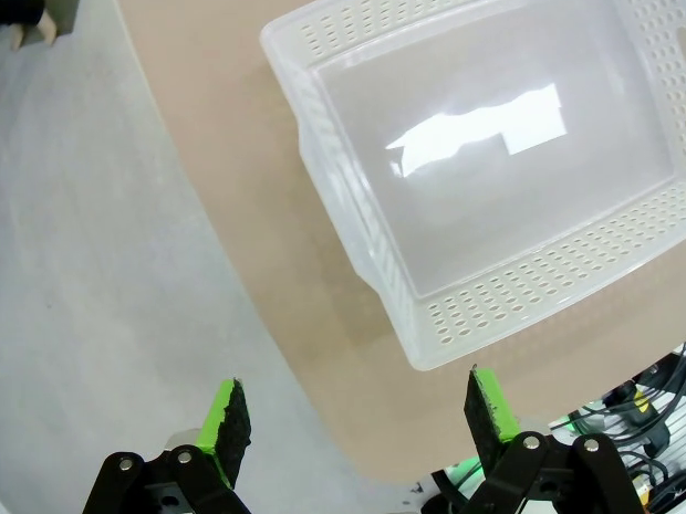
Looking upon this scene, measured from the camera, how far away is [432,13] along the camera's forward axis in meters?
0.239

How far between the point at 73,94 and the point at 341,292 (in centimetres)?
138.2

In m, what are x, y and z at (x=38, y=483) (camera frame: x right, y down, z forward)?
(-1.840, 1.356, 1.611)

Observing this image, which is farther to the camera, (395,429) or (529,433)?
(395,429)

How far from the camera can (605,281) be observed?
20.6cm

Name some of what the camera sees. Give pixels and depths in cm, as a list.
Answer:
- white basket (542,289): 23.1 cm

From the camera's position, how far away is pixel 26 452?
1548mm

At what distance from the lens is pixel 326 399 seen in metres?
0.325

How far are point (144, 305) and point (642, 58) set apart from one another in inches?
56.58

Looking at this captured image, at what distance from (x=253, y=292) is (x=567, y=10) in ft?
1.086

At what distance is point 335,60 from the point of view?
0.256 meters

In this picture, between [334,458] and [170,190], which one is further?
[334,458]

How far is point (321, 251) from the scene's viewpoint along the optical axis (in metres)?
0.292

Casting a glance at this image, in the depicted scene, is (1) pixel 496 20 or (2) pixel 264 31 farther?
(1) pixel 496 20

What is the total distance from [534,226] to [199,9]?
0.302 metres

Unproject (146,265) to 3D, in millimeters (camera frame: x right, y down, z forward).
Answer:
(-658, 28, 1236)

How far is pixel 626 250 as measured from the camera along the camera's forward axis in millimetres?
216

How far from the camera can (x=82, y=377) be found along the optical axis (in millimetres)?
1372
